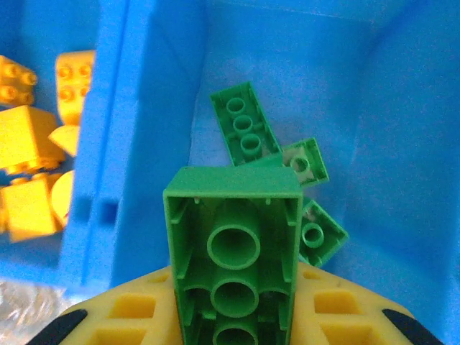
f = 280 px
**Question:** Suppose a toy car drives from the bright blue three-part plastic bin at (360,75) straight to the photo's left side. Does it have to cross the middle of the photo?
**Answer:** yes

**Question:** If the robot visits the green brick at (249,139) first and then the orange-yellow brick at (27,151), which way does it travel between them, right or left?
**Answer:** left

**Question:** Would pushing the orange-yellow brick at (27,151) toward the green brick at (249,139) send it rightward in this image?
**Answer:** yes

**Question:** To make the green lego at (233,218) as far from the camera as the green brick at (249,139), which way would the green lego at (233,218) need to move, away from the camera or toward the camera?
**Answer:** away from the camera

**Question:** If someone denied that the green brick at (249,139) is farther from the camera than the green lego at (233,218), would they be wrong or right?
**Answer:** wrong

